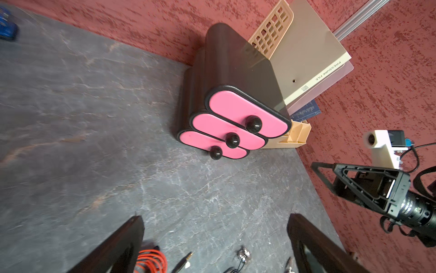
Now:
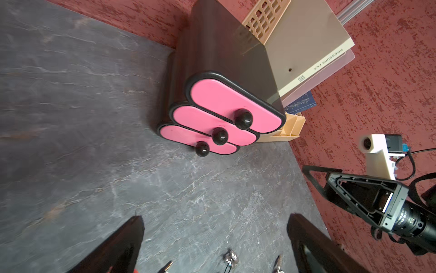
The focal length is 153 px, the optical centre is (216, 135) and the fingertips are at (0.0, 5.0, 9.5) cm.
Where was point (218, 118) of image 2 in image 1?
[231, 124]
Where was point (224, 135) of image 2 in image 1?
[237, 139]
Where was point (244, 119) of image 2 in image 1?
[254, 124]
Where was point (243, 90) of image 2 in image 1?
[253, 99]
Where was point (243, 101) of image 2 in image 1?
[253, 109]
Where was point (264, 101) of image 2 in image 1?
[271, 109]
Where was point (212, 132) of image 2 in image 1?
[225, 137]
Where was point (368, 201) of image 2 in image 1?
[373, 189]
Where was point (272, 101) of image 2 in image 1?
[278, 109]
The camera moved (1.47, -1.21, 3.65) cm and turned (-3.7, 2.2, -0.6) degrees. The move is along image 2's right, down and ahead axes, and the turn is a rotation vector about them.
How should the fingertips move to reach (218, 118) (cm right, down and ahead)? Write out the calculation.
Same point in image 1: (231, 124)
Lens distortion: small
With the camera's turn undone = (231, 124) rotated by (3.7, -2.2, 0.6) degrees = (225, 114)
Parallax in x = 225 - 218 = 7 px, too small to triangulate
Depth by eye ≈ 26.0 cm
Right of the camera ≈ 0.4 cm
Down from the camera ≈ -2.7 cm
From the fingertips = (right, down, depth) - fingertips = (0.4, -2.7, 26.0) - (0.0, 5.0, 9.5) = (0.4, -7.7, 16.5) cm
Between the fingers? no
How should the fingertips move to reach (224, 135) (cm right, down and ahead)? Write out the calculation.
Same point in image 1: (237, 139)
Lens distortion: small
With the camera's turn undone = (237, 139) rotated by (3.7, -2.2, 0.6) degrees = (231, 129)
Parallax in x = 231 - 224 = 7 px, too small to triangulate
Depth by eye ≈ 27.5 cm
Right of the camera = (x - centre x) × depth / focal length = (224 - 216) × 27.5 / 153 = 1.4 cm
Down from the camera = (y - centre y) × depth / focal length = (135 - 135) × 27.5 / 153 = 0.0 cm
From the fingertips = (right, down, depth) - fingertips = (1.4, 0.0, 27.5) - (0.0, 5.0, 9.5) = (1.4, -5.0, 18.0) cm
Between the fingers? no
